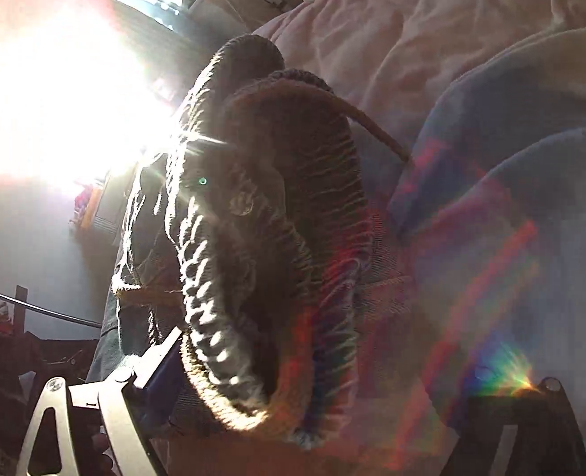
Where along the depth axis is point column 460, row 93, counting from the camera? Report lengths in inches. Approximately 3.0 in.
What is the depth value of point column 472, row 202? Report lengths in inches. Point column 472, row 202 sits about 2.6 in away.
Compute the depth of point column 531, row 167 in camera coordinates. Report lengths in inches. It's roughly 2.1 in from the lens.
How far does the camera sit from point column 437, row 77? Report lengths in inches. Looks like 3.2 in.
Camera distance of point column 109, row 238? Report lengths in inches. I'd estimate 49.9 in.
